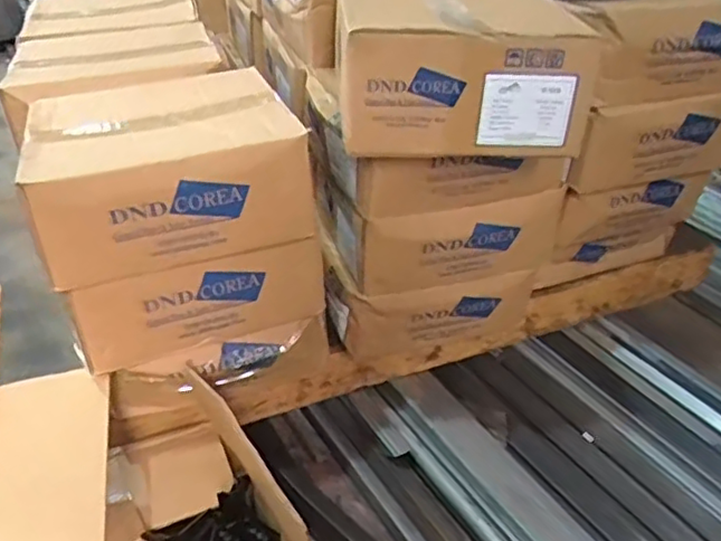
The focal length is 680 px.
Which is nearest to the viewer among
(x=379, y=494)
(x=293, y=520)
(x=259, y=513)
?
(x=293, y=520)

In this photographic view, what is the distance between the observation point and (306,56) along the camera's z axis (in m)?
1.032

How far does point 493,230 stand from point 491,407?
321mm

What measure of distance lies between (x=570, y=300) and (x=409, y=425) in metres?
0.397

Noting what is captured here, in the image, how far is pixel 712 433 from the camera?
3.568 ft

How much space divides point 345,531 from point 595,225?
24.10 inches

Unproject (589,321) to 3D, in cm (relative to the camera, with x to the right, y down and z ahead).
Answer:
(43.4, 9.6, 130.6)

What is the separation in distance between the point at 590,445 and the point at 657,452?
0.108m

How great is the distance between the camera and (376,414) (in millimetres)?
1089

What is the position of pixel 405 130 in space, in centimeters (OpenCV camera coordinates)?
(5.0, -15.8, 76.5)

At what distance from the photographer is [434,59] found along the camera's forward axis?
2.343 ft

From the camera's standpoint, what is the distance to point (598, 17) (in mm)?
894

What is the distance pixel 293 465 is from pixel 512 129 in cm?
57.8

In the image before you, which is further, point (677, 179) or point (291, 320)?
point (677, 179)

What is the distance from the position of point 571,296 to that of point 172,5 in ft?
3.003

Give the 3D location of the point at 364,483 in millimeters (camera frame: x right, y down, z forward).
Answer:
(6, 321, 1033)

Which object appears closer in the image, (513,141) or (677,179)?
(513,141)

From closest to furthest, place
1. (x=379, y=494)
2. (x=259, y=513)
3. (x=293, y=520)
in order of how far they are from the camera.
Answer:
(x=293, y=520) < (x=259, y=513) < (x=379, y=494)

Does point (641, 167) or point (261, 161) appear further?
point (641, 167)

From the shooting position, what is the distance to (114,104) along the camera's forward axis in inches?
34.59

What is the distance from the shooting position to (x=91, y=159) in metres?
0.720

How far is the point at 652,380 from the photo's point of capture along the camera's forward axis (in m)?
1.190

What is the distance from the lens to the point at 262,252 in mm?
813
